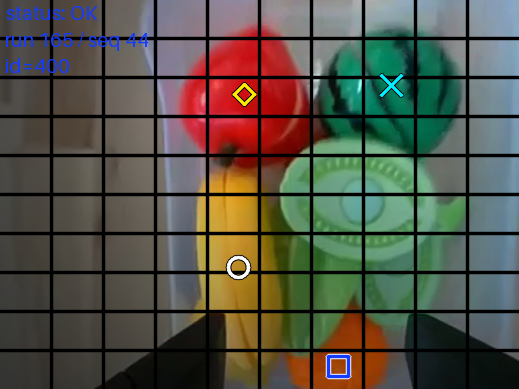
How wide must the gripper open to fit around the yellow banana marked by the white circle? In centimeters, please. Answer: Approx. 3.2cm
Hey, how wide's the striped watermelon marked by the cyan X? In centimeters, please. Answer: Approx. 6.0cm
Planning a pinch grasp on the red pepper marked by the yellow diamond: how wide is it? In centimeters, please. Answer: Approx. 5.7cm
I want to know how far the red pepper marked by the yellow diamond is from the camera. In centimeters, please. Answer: Approx. 19.7cm
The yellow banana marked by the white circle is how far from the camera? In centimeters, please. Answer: Approx. 19.4cm
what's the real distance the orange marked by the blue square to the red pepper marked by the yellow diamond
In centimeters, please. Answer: Approx. 13.2cm
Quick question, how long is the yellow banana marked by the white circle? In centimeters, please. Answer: Approx. 9.5cm
